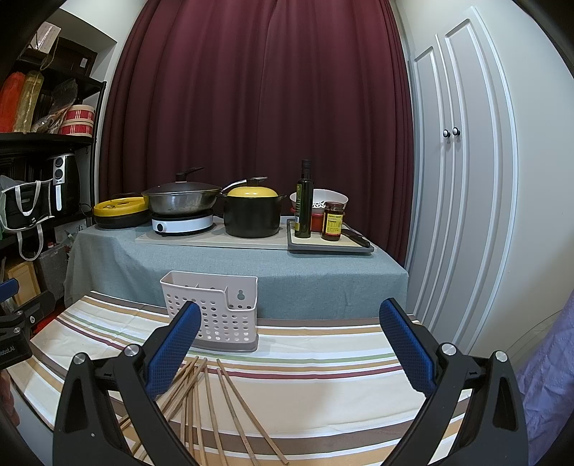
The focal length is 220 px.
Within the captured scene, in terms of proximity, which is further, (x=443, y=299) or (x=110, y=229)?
(x=443, y=299)

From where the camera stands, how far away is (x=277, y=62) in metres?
0.86

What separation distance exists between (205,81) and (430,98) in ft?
3.89

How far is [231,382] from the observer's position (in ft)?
1.04

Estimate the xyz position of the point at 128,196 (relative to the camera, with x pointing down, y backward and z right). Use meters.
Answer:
(-0.239, -0.919, -0.855)

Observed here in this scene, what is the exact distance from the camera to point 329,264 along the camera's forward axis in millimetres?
655

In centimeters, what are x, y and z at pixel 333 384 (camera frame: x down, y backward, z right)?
(25.3, -32.9, 7.6)

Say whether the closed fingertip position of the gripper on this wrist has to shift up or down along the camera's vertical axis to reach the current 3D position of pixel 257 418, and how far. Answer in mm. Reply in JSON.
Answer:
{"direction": "down", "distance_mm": 231}

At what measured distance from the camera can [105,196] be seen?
93.7cm

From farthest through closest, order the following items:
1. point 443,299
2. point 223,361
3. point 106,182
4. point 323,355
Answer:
point 106,182 → point 443,299 → point 323,355 → point 223,361

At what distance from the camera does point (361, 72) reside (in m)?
0.87

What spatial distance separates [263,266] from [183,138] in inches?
34.91

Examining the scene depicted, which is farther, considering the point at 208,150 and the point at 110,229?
the point at 208,150

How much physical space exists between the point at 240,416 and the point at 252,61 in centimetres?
139.2

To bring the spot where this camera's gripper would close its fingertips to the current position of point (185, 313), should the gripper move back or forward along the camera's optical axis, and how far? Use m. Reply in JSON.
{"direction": "back", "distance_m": 0.035}

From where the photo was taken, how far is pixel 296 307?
0.64m

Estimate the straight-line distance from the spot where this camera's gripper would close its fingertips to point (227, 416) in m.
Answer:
0.28

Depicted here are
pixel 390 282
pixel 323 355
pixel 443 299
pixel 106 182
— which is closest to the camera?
pixel 323 355

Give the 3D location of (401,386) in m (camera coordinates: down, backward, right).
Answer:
(0.266, -0.302, 0.205)

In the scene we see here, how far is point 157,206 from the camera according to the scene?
67.1 centimetres

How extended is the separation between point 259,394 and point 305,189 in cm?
60.7

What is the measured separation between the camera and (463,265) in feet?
2.15

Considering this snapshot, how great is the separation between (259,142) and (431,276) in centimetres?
105.3

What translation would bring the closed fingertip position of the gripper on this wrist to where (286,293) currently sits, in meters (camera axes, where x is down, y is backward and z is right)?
(0.112, -0.495, -0.012)

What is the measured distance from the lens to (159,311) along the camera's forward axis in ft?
1.62

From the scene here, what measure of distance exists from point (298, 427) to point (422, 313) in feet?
3.06

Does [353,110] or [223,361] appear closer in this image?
[223,361]
